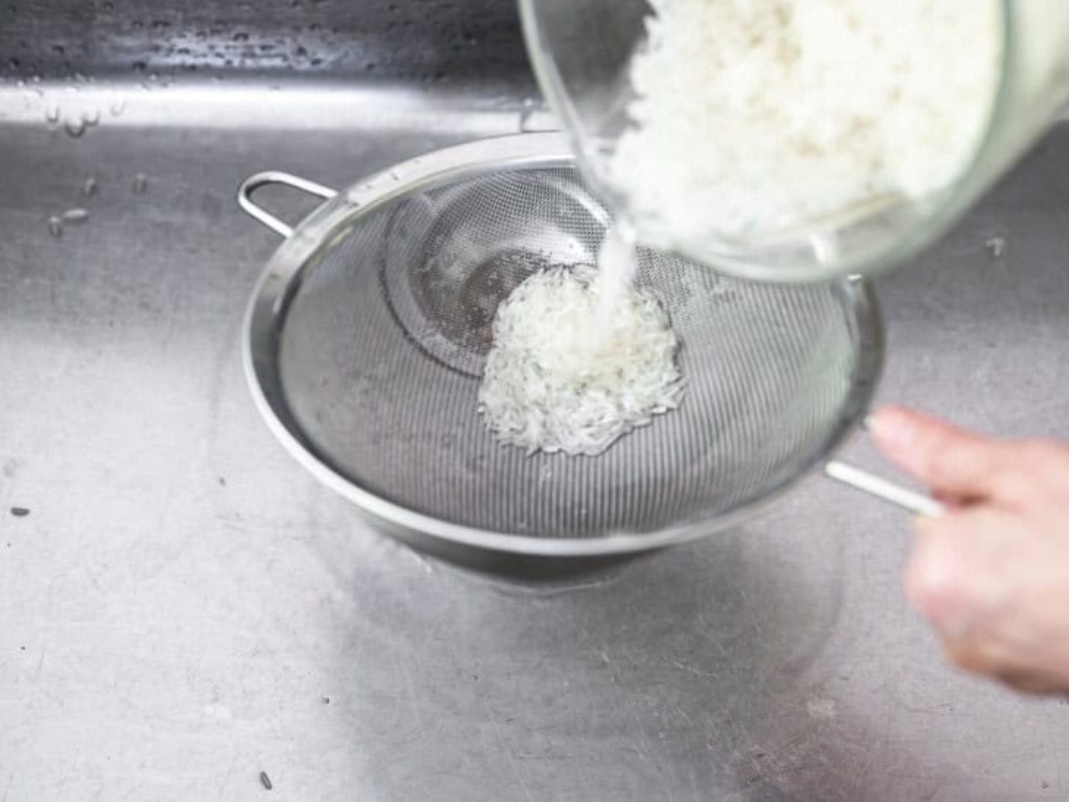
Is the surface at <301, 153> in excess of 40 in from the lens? no
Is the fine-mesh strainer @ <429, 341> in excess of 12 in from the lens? yes
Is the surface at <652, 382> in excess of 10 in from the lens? yes
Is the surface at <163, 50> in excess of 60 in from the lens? no
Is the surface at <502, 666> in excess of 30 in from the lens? no
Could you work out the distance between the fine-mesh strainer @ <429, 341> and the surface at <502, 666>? 0.112 m
